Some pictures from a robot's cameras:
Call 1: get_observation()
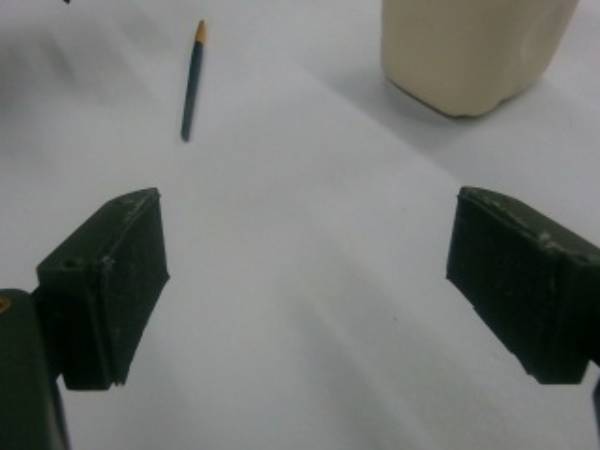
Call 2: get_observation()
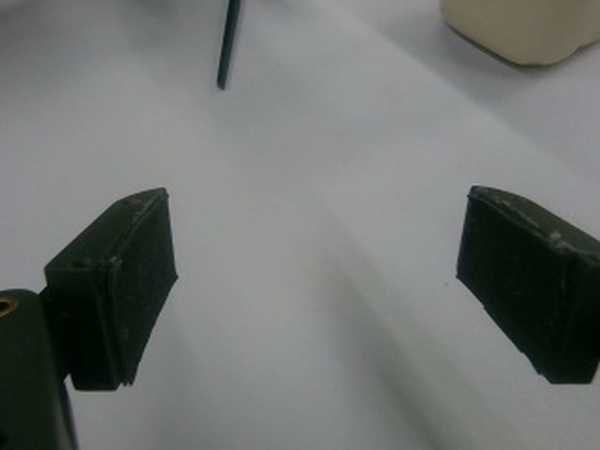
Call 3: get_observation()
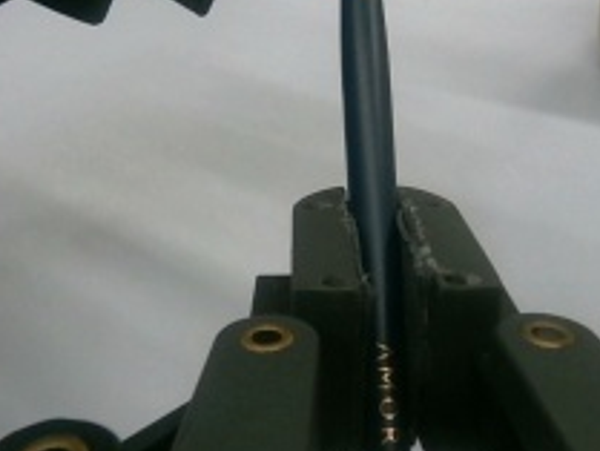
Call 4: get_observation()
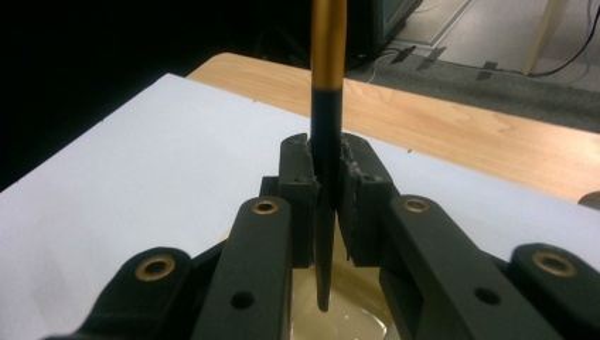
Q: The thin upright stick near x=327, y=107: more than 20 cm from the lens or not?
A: nope
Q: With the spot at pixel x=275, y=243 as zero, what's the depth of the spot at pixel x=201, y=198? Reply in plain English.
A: The spot at pixel x=201, y=198 is 23.7 cm farther back.
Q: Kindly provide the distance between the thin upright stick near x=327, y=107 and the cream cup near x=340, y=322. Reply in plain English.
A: I'd say 16.2 cm.
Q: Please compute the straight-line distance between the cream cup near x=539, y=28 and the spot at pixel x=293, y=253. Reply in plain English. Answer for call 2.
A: My estimate is 15.7 cm.
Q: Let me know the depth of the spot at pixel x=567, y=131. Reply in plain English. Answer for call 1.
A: I'd estimate 23.3 cm.
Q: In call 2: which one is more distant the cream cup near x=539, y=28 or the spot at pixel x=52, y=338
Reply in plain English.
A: The cream cup near x=539, y=28, I'd say.
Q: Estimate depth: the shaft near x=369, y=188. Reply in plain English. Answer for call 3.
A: About 8.8 cm from the camera.
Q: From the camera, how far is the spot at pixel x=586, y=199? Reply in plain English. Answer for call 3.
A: 19.4 cm, roughly.
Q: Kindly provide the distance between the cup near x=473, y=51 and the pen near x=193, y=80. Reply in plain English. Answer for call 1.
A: roughly 18.9 cm
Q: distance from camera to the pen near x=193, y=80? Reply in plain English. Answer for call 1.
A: I'd say 29.6 cm.
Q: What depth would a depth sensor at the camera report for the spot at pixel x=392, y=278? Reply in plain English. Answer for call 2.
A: Maybe 16.6 cm.
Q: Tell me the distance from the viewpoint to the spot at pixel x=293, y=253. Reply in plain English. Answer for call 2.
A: I'd say 17.9 cm.
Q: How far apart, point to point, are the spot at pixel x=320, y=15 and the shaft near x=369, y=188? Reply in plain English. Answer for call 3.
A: Straight line: 26.7 cm.
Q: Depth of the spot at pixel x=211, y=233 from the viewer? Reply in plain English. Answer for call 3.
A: It's 22.2 cm away.
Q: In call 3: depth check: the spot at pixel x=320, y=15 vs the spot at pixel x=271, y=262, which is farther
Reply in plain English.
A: the spot at pixel x=320, y=15
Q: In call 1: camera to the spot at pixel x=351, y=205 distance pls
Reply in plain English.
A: The depth is 21.8 cm.
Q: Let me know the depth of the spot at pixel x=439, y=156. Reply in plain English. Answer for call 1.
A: It's 23.1 cm away.
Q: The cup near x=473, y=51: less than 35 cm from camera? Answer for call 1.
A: yep
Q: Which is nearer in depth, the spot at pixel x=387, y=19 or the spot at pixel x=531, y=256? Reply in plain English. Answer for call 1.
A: The spot at pixel x=531, y=256 sits closer.
